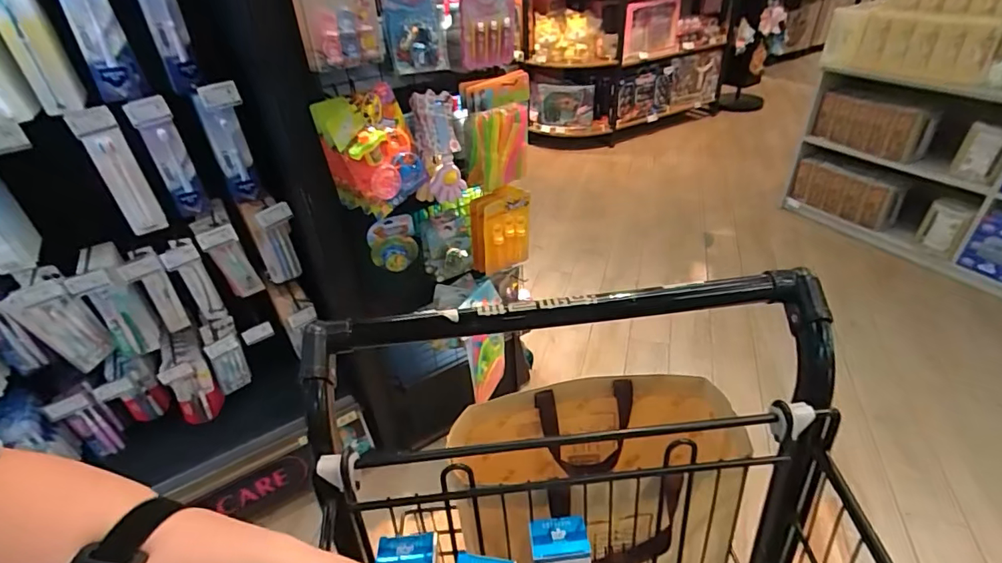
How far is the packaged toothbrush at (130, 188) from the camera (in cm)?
103.1
